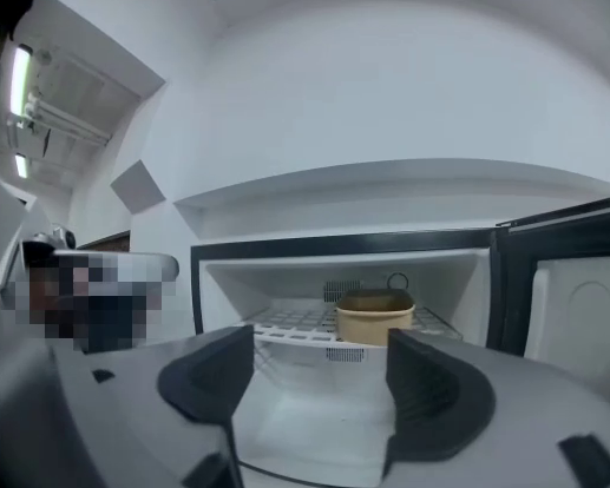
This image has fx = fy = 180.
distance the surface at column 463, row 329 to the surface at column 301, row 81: 891 mm
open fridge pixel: column 346, row 245
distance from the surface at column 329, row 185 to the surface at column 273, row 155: 233 mm
